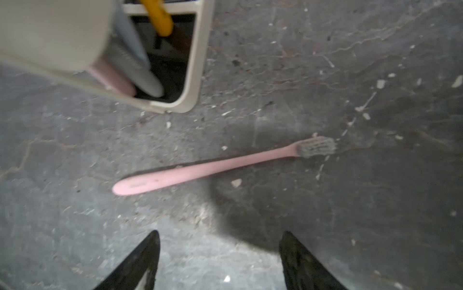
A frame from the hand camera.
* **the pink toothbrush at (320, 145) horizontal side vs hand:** right
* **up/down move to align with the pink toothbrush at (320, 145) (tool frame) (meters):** up: 0.037
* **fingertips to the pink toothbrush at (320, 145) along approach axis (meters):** 0.039
